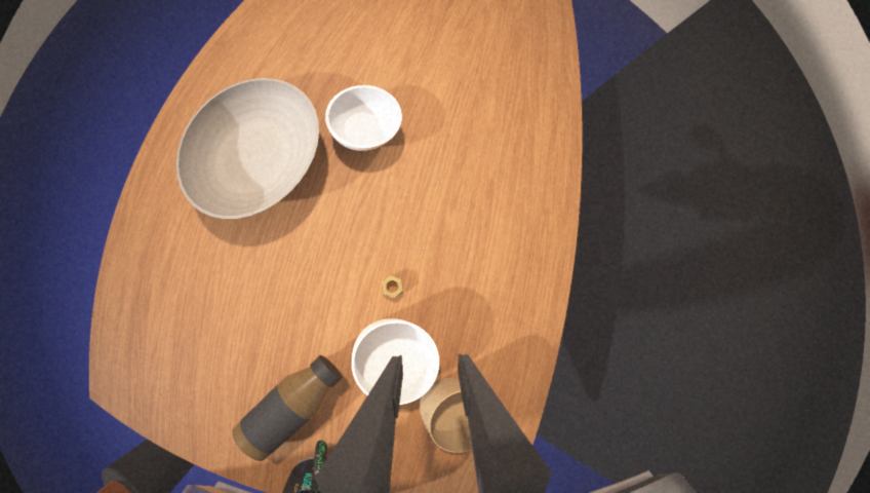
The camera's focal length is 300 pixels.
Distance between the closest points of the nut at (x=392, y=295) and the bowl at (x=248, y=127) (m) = 0.124 meters
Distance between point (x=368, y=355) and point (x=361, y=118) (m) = 0.258 meters
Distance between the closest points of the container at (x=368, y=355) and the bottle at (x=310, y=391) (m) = 0.013 meters
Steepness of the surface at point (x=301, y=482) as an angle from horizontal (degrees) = 89 deg
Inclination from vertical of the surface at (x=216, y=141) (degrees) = 61 deg
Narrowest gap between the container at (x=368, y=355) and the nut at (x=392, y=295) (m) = 0.021 meters
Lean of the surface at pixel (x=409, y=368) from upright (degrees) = 90 deg
